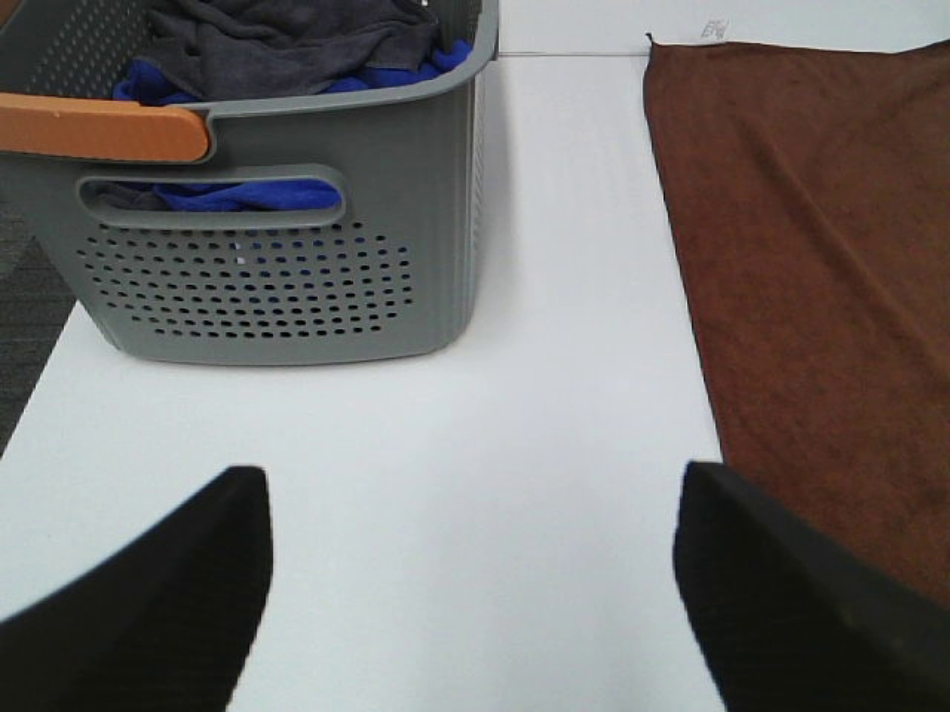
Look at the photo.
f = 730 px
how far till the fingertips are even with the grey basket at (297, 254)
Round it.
Depth-wise, along the approach, the grey basket lies in front of the fingers by 25 cm.
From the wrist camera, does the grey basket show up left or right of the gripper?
The grey basket lies to the gripper's left.
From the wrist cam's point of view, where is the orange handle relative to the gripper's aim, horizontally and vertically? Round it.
The end effector points straight at the orange handle after shifting 15 cm to the left and 4 cm up.
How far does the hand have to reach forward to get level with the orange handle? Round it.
Moving straight along its axis, the tool tip reaches the level of the orange handle after 21 cm.
